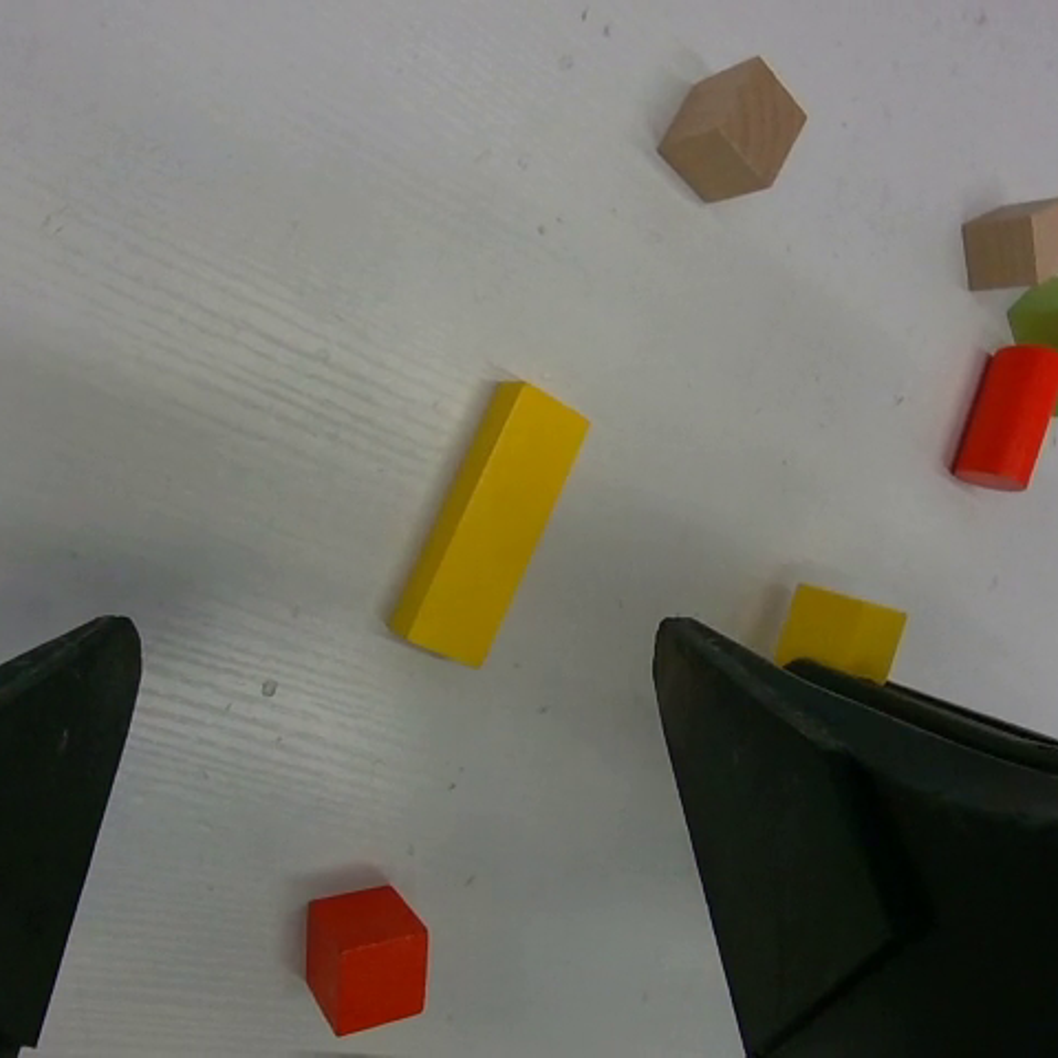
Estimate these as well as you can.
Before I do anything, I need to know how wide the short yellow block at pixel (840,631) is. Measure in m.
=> 0.023 m.
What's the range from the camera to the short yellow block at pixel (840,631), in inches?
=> 10.5 in.
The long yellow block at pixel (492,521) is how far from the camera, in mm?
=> 229 mm.
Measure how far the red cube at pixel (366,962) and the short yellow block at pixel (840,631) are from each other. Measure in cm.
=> 17.2 cm.
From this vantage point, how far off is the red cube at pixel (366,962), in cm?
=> 21.7 cm.
